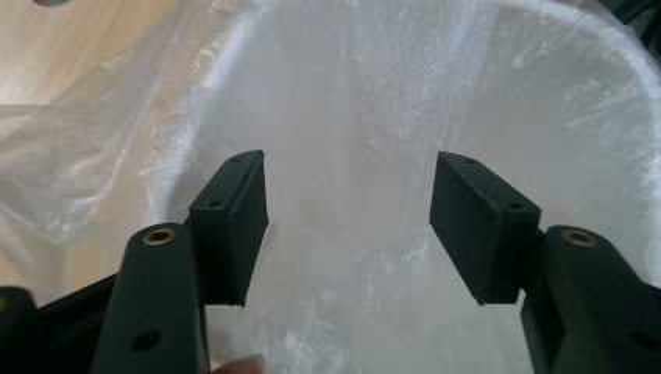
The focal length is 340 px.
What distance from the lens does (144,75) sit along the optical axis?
0.927 feet

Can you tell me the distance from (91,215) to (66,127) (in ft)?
0.261

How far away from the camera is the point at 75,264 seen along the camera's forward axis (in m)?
0.234

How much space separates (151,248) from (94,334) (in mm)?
20

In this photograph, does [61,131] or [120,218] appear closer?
[120,218]

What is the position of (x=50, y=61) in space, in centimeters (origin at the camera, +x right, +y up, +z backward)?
(-24.0, 10.8, -28.8)

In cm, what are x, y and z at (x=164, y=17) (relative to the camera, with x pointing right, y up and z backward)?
(-14.8, 15.2, -30.2)

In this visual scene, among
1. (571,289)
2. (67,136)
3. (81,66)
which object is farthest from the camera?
(81,66)

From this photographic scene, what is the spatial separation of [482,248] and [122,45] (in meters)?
0.333

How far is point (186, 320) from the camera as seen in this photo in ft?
0.174

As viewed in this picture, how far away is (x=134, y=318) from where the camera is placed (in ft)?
0.175

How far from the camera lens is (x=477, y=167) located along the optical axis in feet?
0.322

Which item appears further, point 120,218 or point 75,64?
point 75,64

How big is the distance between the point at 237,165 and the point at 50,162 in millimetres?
250

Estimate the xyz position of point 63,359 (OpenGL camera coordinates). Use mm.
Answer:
(-50, -33, -64)

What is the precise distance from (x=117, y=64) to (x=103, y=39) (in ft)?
0.106

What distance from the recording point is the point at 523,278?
80 millimetres

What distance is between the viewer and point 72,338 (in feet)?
0.210

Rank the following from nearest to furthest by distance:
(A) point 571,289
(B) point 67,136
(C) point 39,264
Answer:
(A) point 571,289, (C) point 39,264, (B) point 67,136

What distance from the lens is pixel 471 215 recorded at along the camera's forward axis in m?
0.089

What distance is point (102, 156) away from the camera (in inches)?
10.36

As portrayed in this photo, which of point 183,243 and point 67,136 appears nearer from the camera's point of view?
point 183,243

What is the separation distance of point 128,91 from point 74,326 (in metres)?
0.264
